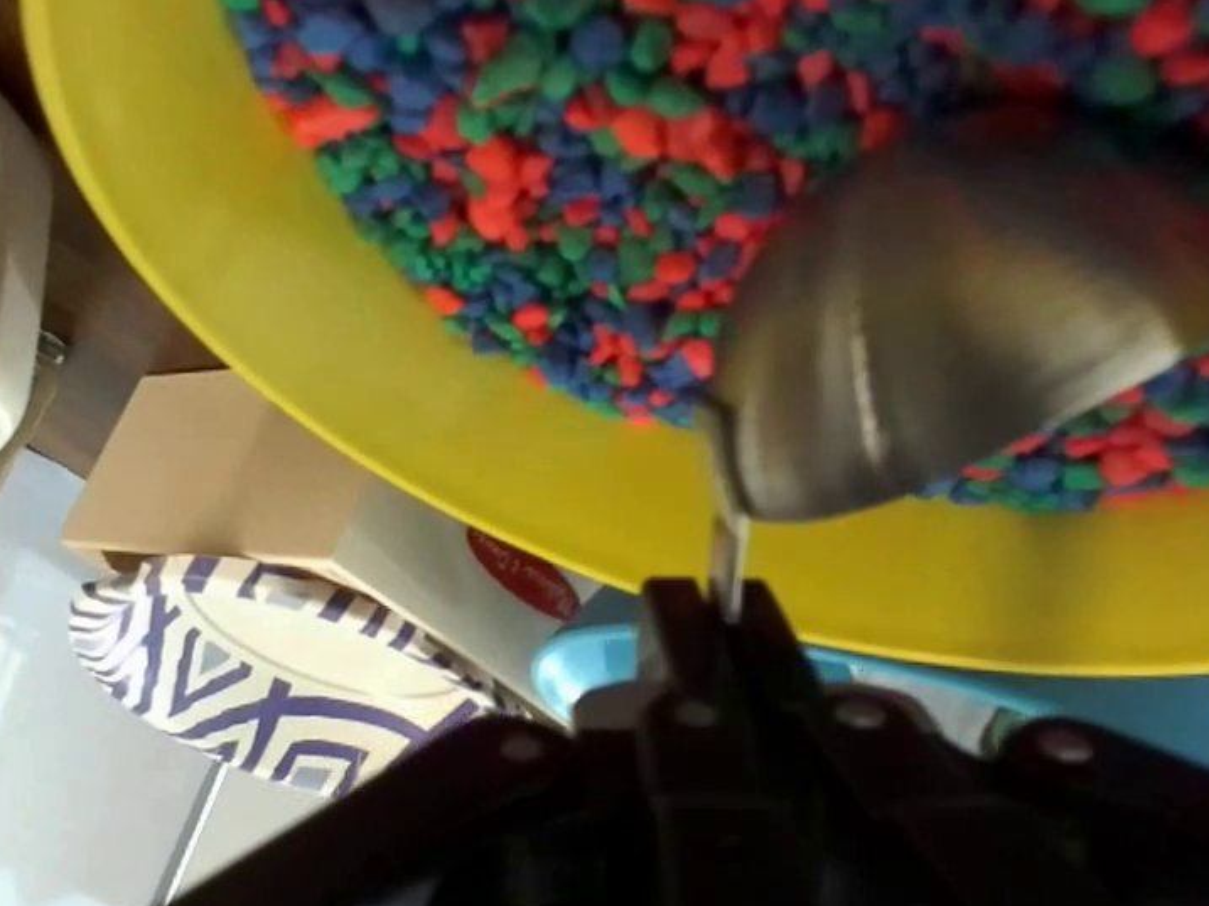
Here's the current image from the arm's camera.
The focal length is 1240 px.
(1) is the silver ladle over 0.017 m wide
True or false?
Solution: True.
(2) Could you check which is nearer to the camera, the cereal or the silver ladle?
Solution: The silver ladle.
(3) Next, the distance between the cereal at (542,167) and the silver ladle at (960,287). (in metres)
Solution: 0.070 m.
